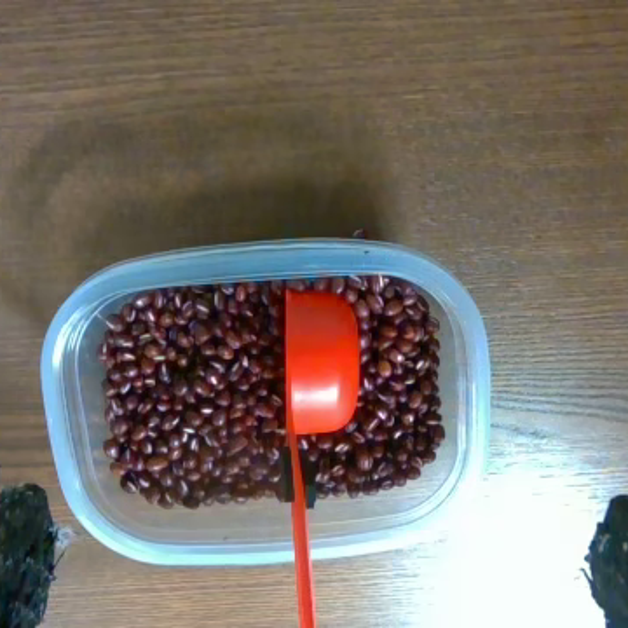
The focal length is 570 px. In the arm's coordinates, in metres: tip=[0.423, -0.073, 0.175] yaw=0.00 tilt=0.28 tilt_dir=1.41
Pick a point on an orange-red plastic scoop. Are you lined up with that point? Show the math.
Orange-red plastic scoop: pixel (323, 334)
Where the gripper would land: (319, 360)
Error right in the picture ≈ 0.001 m
Error up in the picture ≈ 0.010 m
Picture right, in the arm's axes = (cos(yaw), sin(yaw)) = (cos(0.00), sin(0.00)) = (1.000, 0.000)
Picture up, in the arm's axes = (-sin(yaw), cos(yaw)) = (0.000, 1.000)
Move = error right × picture right + error up × picture up = 0.001 × (1.000, 0.000) + 0.010 × (0.000, 1.000) = (0.001, 0.010) m
New position = tip + move = (0.423, -0.073) + (0.001, 0.010) = (0.424, -0.063) m
Length of the move = √(0.001² + 0.010²) = 0.010 m
Lined up (within 0.02 m)? 0.010 < 0.02, so yes
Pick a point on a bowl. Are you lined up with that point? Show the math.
Bowl: pixel (234, 532)
Where the gripper would land: (319, 360)
Error right in the picture ≈ -0.034 m
Error up in the picture ≈ -0.073 m
Picture right, in the arm's axes = (cos(yaw), sin(yaw)) = (cos(0.00), sin(0.00)) = (1.000, 0.000)
Picture up, in the arm's axes = (-sin(yaw), cos(yaw)) = (0.000, 1.000)
Move = error right × picture right + error up × picture up = -0.034 × (1.000, 0.000) + (-0.073) × (0.000, 1.000) = (-0.034, -0.073) m
New position = tip + move = (0.423, -0.073) + (-0.034, -0.073) = (0.389, -0.146) m
Length of the move = √((-0.034)² + (-0.073)²) = 0.081 m
Lined up (within 0.02 m)? 0.081 ≥ 0.02, so no
